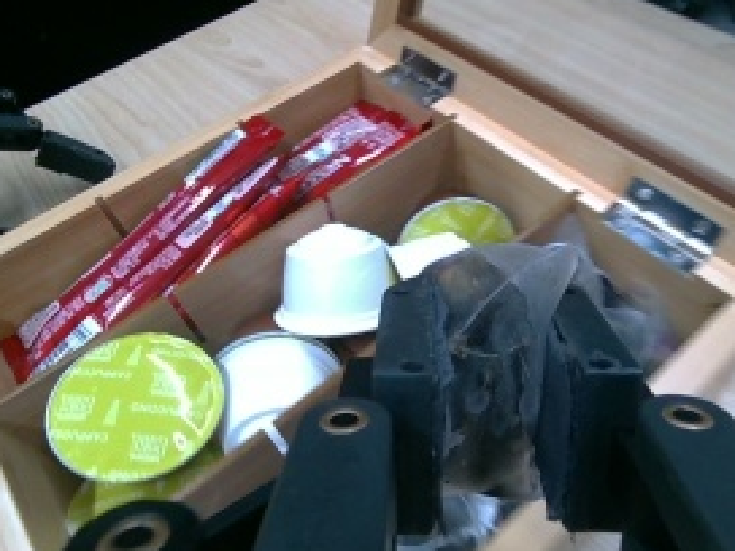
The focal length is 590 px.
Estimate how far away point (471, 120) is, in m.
0.26
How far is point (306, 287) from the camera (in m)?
0.21
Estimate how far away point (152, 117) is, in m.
0.40
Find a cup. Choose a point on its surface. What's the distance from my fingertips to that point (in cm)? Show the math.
Where the fingertips would meet: at (475, 315), depth ≈ 11.2 cm
Cup: at (336, 268), depth ≈ 21.3 cm
Ahead = object depth - fingertip depth = 21.3 - 11.2 = 10.1 cm
Right of the fingertips ≈ -4.2 cm
Down from the fingertips ≈ -1.1 cm
Total distance = sqrt(ahead^2 + right^2 + down^2) = sqrt(10.1^2 + (-4.2)^2 + (-1.1)^2) = 11.0 cm
